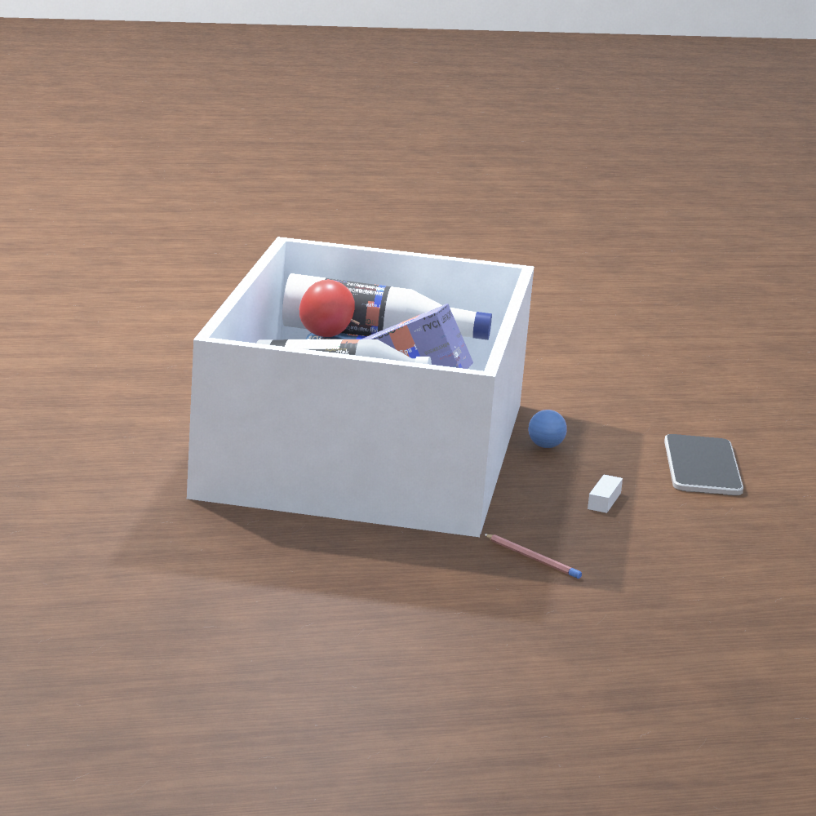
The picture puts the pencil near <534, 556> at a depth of 2.06 meters.
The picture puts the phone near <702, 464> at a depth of 2.32 meters.
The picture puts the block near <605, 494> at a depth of 2.19 meters.
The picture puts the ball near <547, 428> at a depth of 2.33 meters.
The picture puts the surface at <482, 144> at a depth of 3.75 meters.
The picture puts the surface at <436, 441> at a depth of 2.08 meters.
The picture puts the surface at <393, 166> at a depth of 3.54 meters.
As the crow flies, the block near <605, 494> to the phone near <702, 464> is 0.18 meters.
